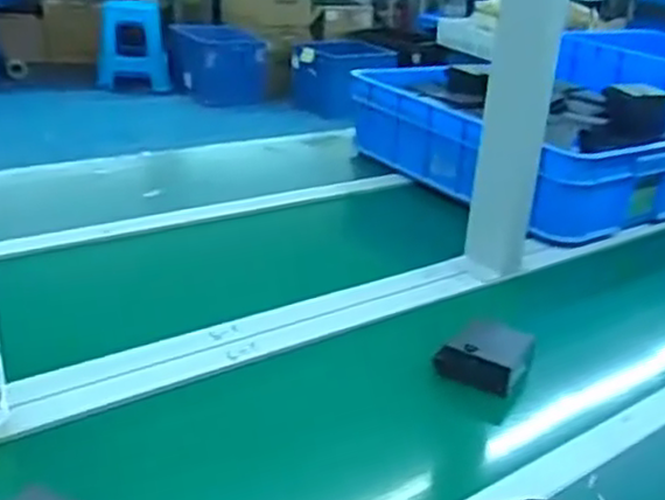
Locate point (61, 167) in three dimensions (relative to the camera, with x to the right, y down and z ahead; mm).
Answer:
(-448, -135, 1367)

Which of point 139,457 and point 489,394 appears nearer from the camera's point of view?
point 489,394

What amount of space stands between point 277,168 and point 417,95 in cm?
35.3

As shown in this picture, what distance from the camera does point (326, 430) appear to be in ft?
4.352

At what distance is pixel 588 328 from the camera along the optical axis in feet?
4.849

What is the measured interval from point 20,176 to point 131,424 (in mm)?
442

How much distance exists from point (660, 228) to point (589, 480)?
0.777 metres

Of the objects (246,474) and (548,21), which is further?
(246,474)

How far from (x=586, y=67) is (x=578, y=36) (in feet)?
0.252

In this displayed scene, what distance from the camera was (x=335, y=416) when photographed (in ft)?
4.365

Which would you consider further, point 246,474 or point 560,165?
point 246,474

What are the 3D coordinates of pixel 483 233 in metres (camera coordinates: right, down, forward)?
(0.216, -0.024, 1.092)

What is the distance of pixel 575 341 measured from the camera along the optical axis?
1.481 m

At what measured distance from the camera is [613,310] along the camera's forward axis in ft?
4.725

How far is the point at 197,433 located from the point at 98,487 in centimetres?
17.9

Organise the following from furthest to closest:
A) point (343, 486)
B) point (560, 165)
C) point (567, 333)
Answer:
point (567, 333), point (343, 486), point (560, 165)

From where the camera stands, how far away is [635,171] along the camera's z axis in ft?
4.001

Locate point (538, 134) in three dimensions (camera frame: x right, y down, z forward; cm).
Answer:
(27.5, -15.3, 101.8)

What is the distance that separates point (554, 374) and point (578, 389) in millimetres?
61

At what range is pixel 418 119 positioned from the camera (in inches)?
55.12

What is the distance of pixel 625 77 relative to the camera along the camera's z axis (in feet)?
5.337

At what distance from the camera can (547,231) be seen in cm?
118.4

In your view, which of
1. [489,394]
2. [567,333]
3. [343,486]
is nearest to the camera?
[489,394]
